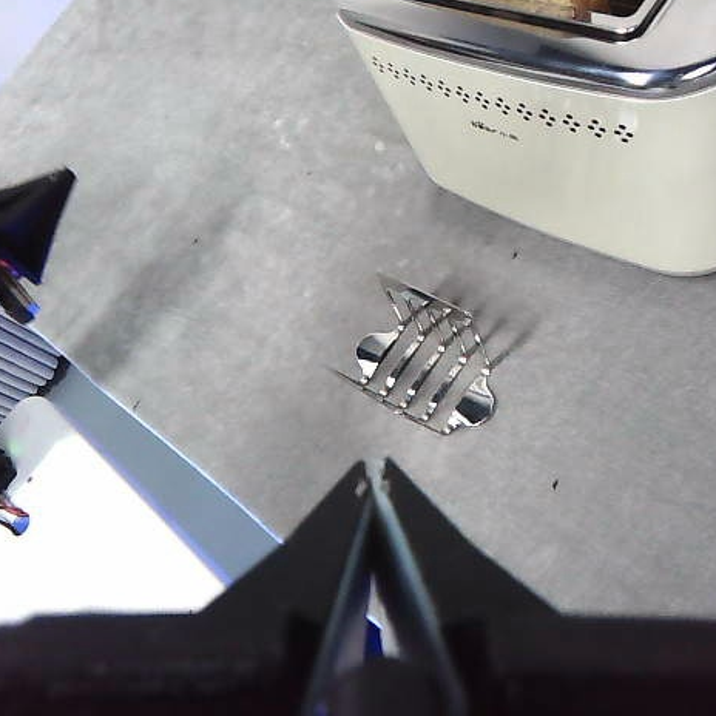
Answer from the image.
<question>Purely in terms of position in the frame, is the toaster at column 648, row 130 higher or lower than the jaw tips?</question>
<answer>The toaster at column 648, row 130 is higher in the frame.</answer>
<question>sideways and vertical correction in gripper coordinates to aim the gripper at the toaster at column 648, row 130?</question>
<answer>Move 12.2 cm to the right and 4.8 cm up.</answer>
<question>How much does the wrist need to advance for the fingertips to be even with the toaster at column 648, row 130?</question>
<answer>The toaster at column 648, row 130: 22.1 cm.</answer>
